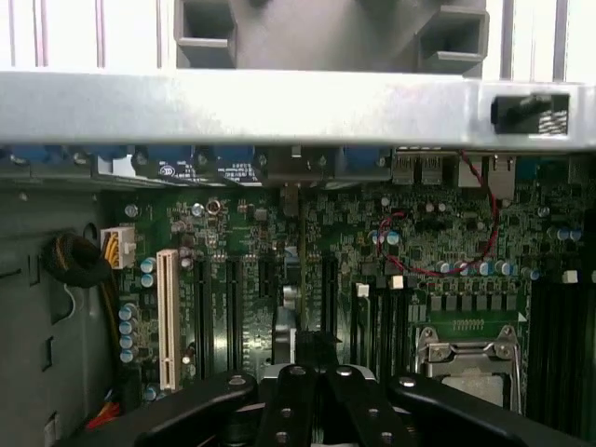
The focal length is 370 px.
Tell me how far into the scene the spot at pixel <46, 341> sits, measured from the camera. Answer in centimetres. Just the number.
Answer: 17.4
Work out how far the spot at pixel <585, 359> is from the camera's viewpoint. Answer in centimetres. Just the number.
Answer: 25.1
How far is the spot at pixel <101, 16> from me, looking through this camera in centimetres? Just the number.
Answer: 23.8
